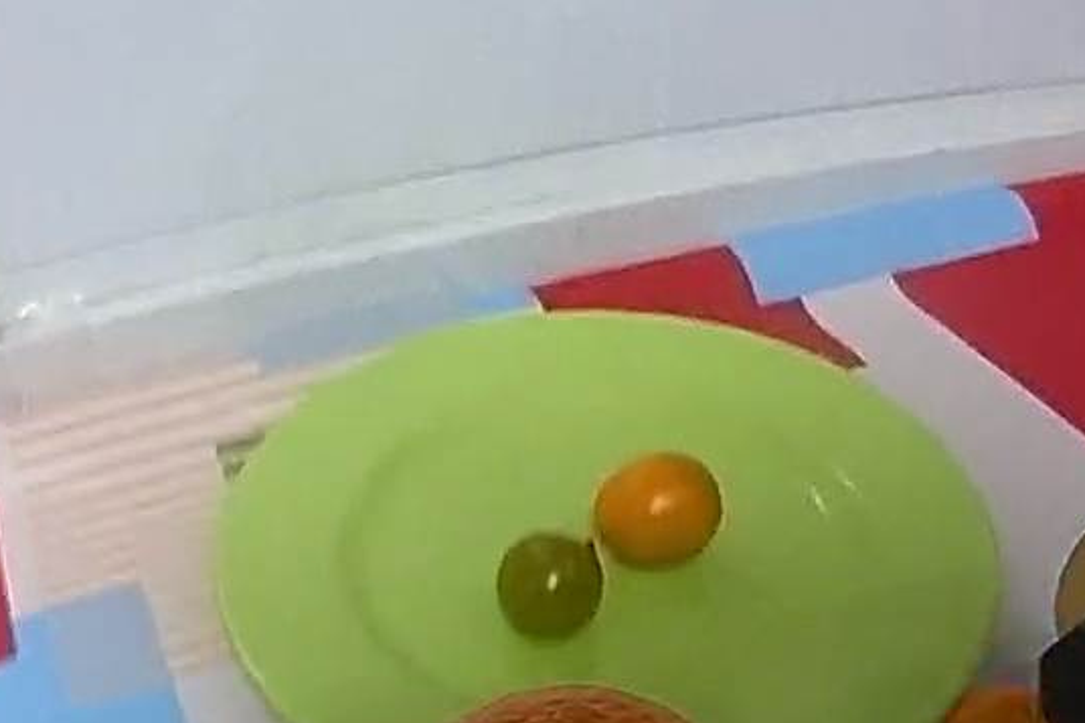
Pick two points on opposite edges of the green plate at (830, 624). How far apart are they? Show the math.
Physical size ≈ 21.7 cm
Edges: (219, 531), (999, 578)
Apparent size = √((999 − 219)² + (578 − 531)²) = 781 px
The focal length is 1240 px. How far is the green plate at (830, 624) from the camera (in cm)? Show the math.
Depth = focal length × physical size ÷ apparent size = 1240 × 21.7 ÷ 781 = 34.5 cm
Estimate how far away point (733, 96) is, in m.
0.468
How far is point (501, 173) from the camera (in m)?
0.441
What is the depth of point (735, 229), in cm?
48.2
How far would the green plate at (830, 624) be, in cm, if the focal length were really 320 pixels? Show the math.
Depth = focal length × physical size ÷ apparent size = 320 × 21.7 ÷ 781 = 8.9 cm
